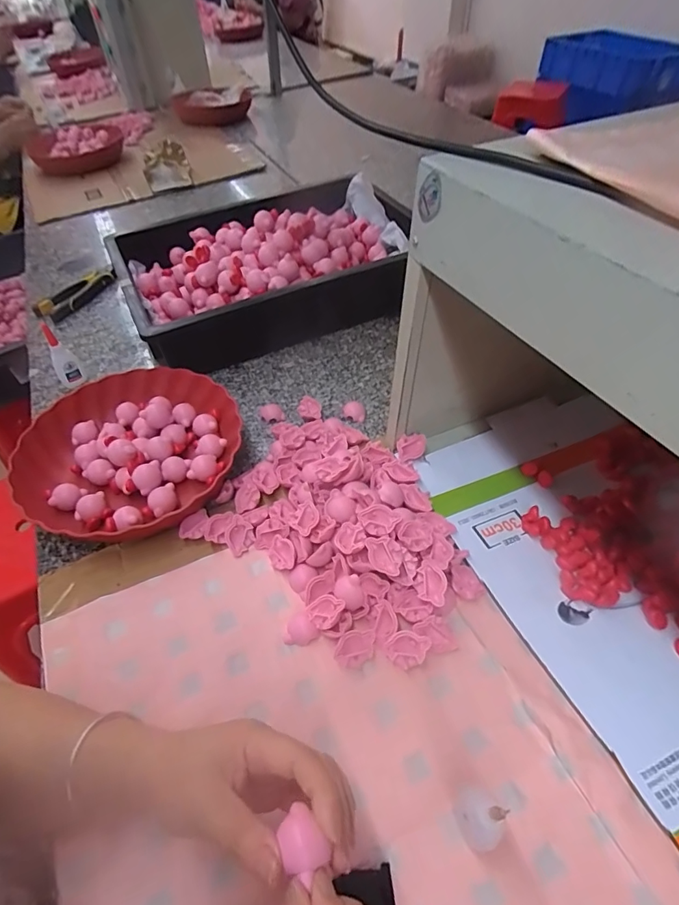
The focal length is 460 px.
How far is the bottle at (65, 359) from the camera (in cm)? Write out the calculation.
Opposite edges: (43, 320), (73, 388)
Real span across the line of sight ≈ 9.8 cm
Apparent span = √((73 − 43)² + (388 − 320)²) = 74 px
Depth = focal length × real span / apparent span = 460 × 9.8 / 74 = 60.9 cm
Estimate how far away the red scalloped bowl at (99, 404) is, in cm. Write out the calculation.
Opposite edges: (11, 456), (237, 454)
Real span across the line of sight ≈ 25.4 cm
Apparent span = √((237 − 11)² + (456 − 454)²) = 226 px
Depth = focal length × real span / apparent span = 460 × 25.4 / 226 = 51.7 cm
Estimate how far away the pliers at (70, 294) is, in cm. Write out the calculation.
Opposite edges: (36, 317), (116, 275)
Real span across the line of sight ≈ 15.4 cm
Apparent span = √((116 − 36)² + (317 − 275)²) = 90 px
Depth = focal length × real span / apparent span = 460 × 15.4 / 90 = 78.7 cm
